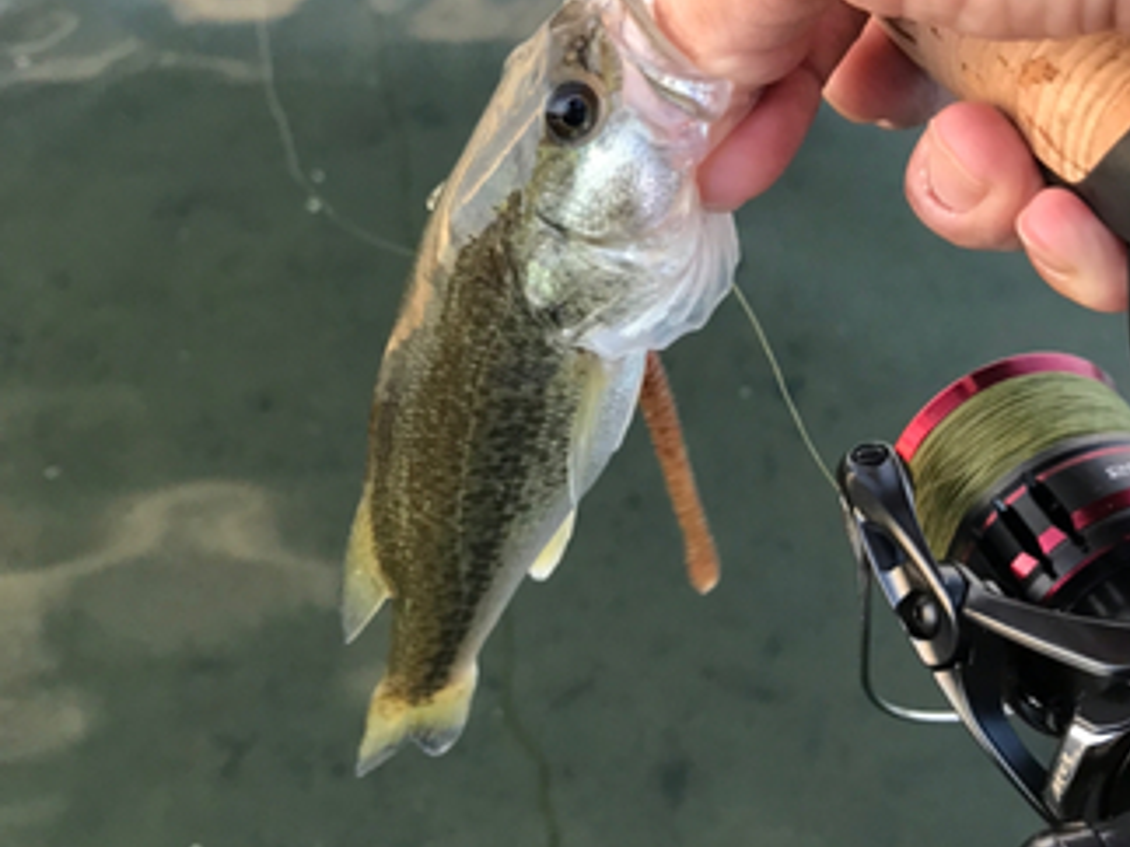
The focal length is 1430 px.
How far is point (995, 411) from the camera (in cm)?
27.4
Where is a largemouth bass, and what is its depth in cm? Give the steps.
Location: (526, 337)
Edges: (365, 771), (645, 8)
Apparent span = √((645 − 365)² + (771 − 8)²) = 813 px
Real span ≈ 14.6 cm
Distance = focal length × real span / apparent span = 1430 × 14.6 / 813 = 25.7 cm
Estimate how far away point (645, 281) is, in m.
0.25
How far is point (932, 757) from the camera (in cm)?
35.9
